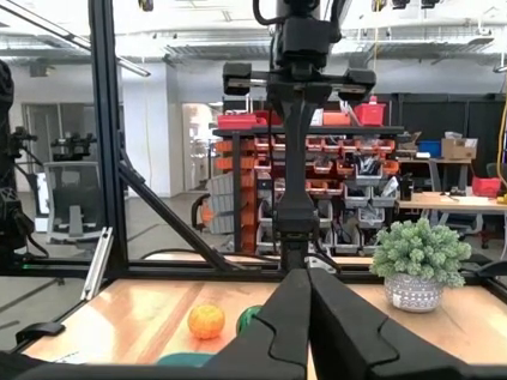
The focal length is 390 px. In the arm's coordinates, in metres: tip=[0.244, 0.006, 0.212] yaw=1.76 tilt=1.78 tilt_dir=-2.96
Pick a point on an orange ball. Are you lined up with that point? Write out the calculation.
Orange ball: at (206, 321)
Where the gripper would land, going straight down: below the picture
Gap right in the picture ≈ -0.093 m
Gap up in the picture ≈ 0.396 m
Picture right, in the arm's axes = (cos(yaw), sin(yaw)) = (cos(1.76), sin(1.76)) = (-0.188, 0.982)
Picture up, in the arm's axes = (-sin(yaw), cos(yaw)) = (-0.982, -0.188)
Move = gap right · picture right + gap up · picture up = -0.093 · (-0.188, 0.982) + 0.396 · (-0.982, -0.188) = (-0.371, -0.166) m
New position = tip + move = (0.244, 0.006) + (-0.371, -0.166) = (-0.127, -0.160) m
Length of the move = √((-0.371)² + (-0.166)²) = 0.406 m
Lined up (within 0.02 m)? 0.406 ≥ 0.02, so no
